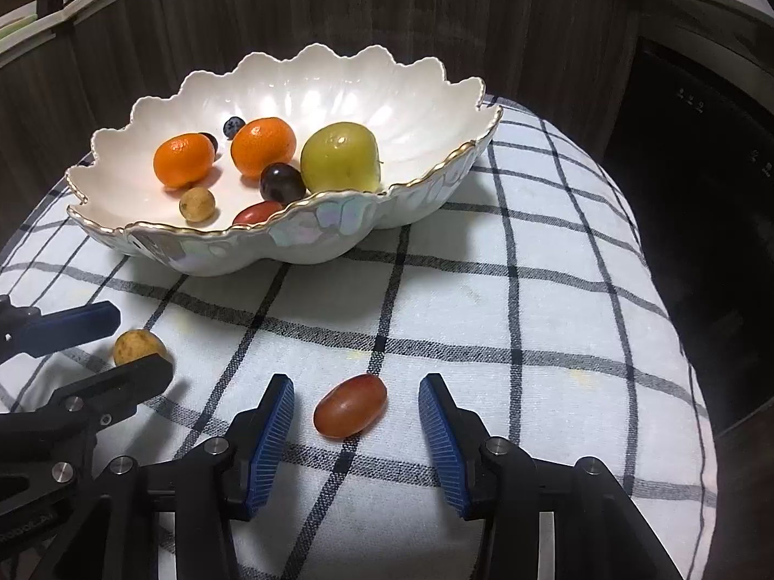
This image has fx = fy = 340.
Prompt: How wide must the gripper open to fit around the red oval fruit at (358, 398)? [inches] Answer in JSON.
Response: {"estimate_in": 0.7}

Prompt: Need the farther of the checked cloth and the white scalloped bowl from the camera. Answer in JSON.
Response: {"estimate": "white scalloped bowl"}

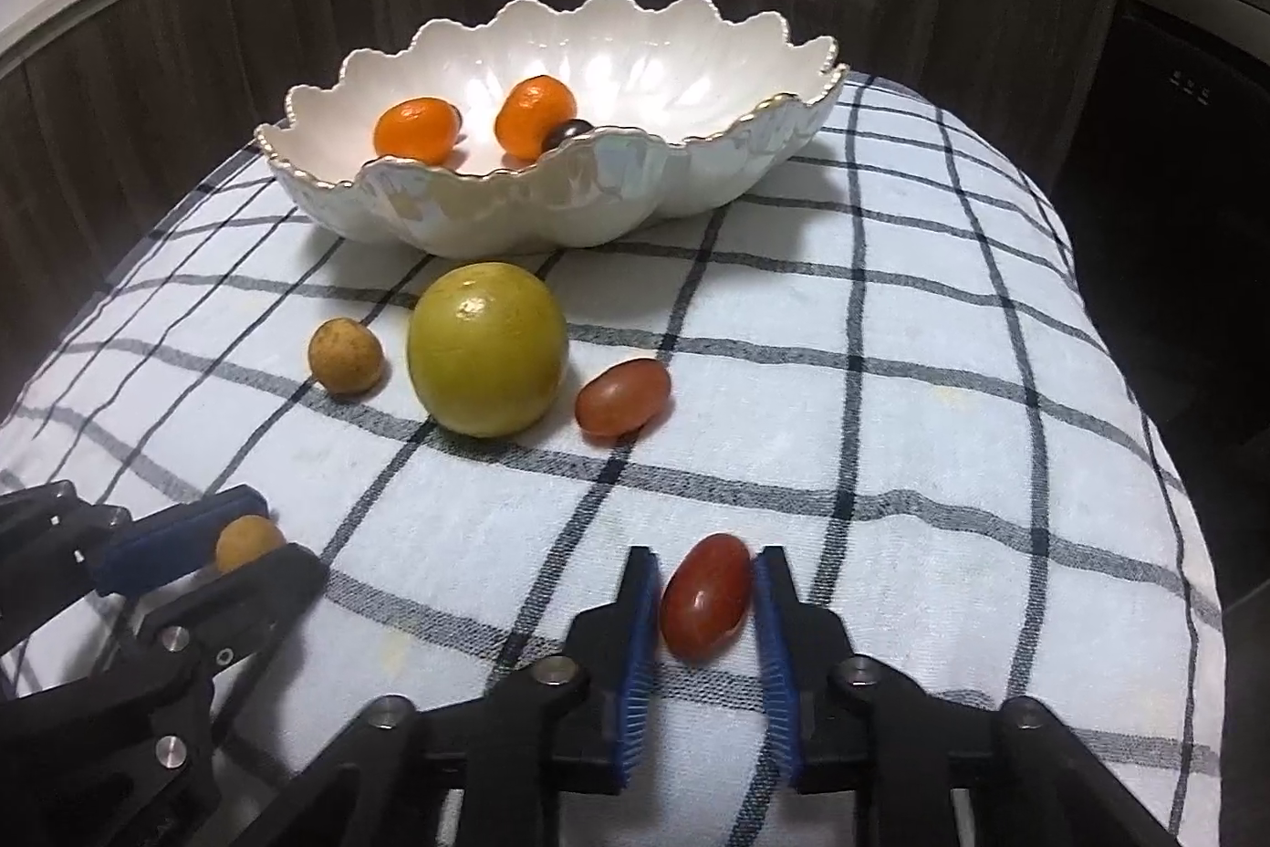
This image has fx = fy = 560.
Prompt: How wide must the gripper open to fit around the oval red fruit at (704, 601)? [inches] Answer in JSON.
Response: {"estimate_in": 0.7}

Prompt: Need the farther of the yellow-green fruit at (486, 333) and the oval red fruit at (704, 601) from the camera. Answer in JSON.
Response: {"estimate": "yellow-green fruit"}

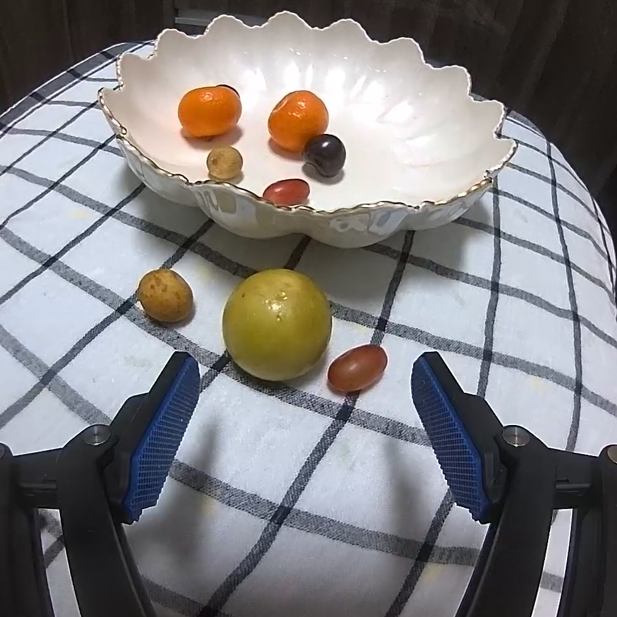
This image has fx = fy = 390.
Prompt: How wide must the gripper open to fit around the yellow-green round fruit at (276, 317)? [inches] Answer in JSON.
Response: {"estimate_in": 1.8}

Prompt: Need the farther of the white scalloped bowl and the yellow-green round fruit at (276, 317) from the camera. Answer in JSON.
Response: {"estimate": "white scalloped bowl"}

